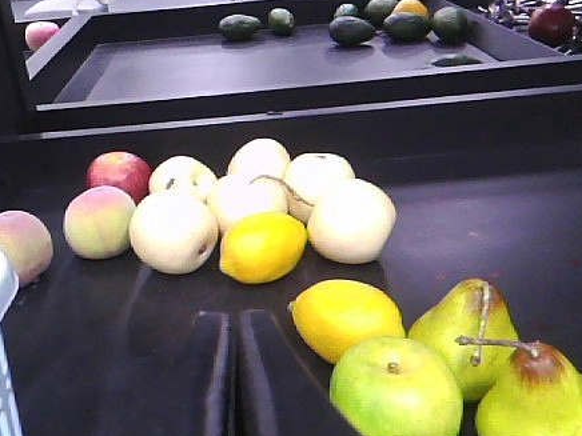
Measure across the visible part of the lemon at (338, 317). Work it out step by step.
Real span ≈ 7.4 cm
Opposite edges: (299, 333), (390, 298)
Span in pixels = √((390 - 299)² + (333 - 298)²) = 97 px
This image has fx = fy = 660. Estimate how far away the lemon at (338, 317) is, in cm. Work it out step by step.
Distance from the camera = focal length · real span / span in pixels = 660 · 7.4 / 97 = 50.4 cm
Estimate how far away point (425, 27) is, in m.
1.37
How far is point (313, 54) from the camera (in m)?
1.36
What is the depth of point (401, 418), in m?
0.38
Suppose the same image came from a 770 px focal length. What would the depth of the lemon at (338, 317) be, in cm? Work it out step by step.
Distance from the camera = focal length · real span / span in pixels = 770 · 7.4 / 97 = 58.7 cm
